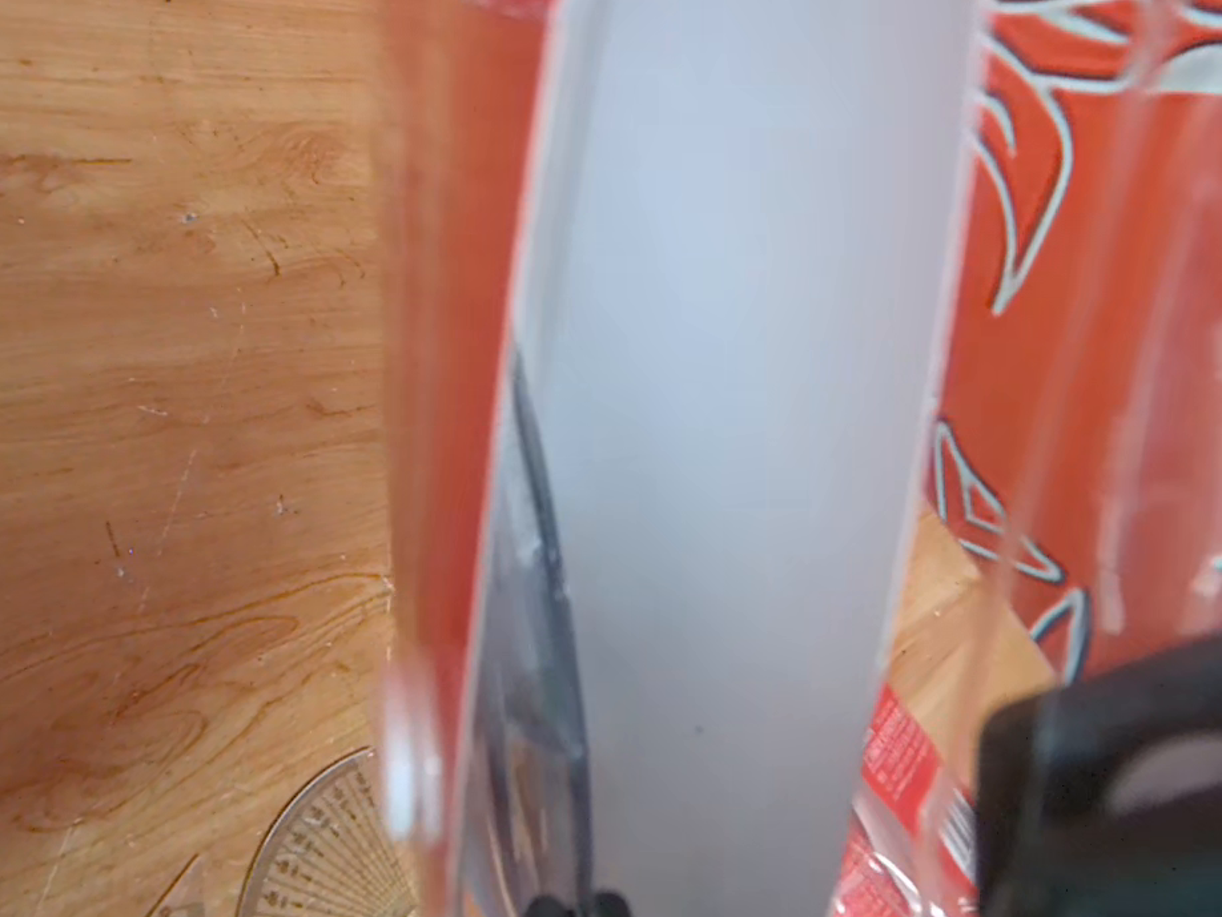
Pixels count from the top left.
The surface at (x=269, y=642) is 0 inches above the table.
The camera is 10 inches above the table.
